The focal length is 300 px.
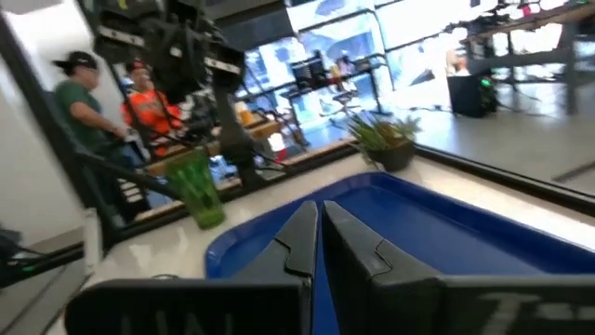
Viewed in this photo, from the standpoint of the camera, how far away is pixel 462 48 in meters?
3.646

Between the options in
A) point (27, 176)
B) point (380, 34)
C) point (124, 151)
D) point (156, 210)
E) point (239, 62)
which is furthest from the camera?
point (380, 34)

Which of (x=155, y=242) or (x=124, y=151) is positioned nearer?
(x=155, y=242)

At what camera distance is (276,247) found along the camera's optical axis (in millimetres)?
71

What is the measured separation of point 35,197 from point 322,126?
352.1 centimetres

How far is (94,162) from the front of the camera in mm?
669

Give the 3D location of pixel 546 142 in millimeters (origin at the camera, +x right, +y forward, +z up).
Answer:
(1839, 2200, 169)

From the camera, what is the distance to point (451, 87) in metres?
3.305

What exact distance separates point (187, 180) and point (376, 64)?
4.322 m

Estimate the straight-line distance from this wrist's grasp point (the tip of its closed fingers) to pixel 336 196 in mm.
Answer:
468

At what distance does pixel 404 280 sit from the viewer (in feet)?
0.184

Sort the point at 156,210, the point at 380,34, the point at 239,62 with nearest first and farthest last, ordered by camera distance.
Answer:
1. the point at 239,62
2. the point at 156,210
3. the point at 380,34

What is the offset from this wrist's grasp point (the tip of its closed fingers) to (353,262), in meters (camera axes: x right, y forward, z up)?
(0.002, -0.043, -0.003)

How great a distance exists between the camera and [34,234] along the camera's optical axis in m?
3.393

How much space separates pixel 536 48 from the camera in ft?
9.742

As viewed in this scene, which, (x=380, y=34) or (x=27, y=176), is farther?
(x=380, y=34)

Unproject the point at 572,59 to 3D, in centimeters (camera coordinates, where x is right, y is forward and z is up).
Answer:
(229.3, 248.9, 88.4)

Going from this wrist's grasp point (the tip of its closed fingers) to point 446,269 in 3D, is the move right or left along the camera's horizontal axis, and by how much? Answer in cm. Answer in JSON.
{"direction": "right", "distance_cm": 15.0}

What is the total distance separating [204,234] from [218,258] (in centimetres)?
12.4

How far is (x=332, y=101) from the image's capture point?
4.277m

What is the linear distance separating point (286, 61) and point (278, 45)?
0.277 metres

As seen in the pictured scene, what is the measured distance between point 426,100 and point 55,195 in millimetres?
4758

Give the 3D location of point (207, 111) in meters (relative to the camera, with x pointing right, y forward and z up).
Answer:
(-0.505, 1.744, 0.315)

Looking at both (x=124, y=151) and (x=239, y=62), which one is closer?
(x=239, y=62)

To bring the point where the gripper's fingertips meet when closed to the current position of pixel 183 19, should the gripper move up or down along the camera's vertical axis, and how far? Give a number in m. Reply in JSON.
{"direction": "up", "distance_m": 0.224}

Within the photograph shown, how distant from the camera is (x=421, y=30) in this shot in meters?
4.414

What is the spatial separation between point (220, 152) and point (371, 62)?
13.615ft
